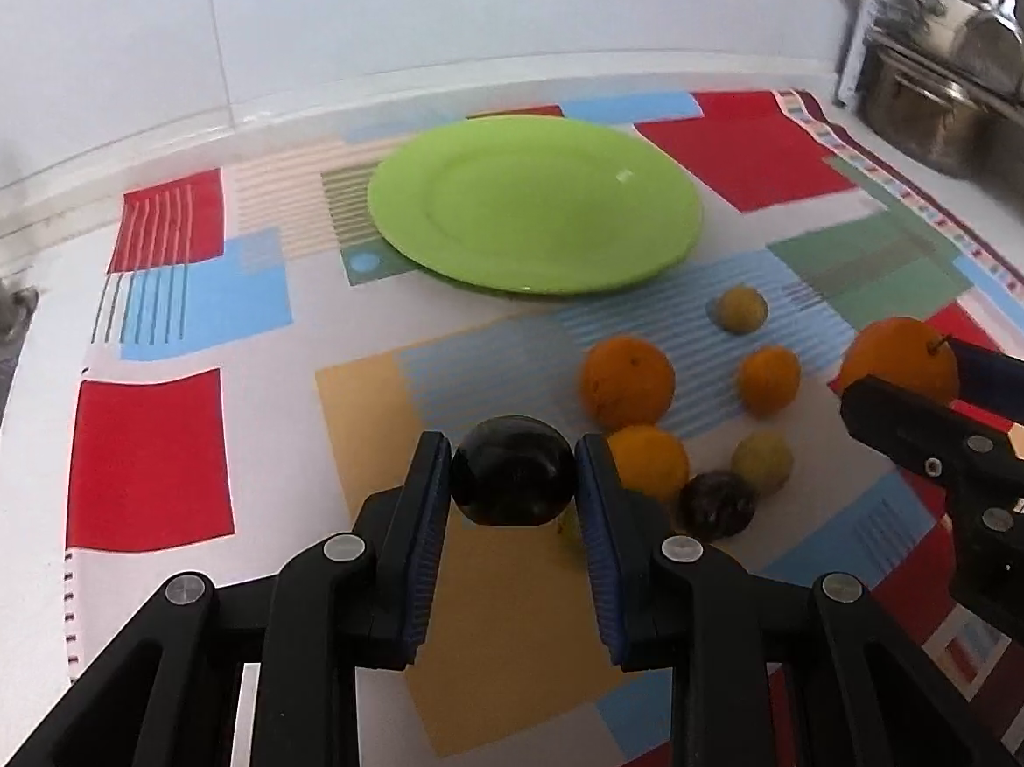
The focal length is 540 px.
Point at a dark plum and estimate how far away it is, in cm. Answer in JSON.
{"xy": [515, 458], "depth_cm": 11.1}
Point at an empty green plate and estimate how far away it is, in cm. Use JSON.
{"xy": [536, 205], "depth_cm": 35.5}
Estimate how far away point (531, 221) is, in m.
0.340
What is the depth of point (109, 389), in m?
0.219
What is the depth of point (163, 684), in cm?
4.3
